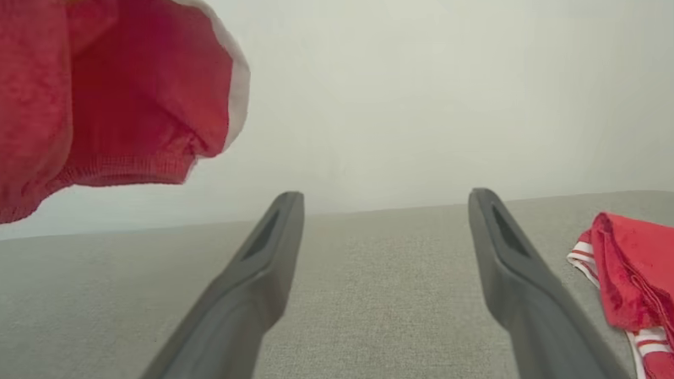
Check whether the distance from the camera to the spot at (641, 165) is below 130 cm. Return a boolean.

True

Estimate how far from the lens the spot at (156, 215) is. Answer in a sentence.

The distance between the lens and the spot at (156, 215) is 76 cm.

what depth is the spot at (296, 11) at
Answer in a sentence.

From the viewpoint of this photo, the spot at (296, 11) is 60 cm away.

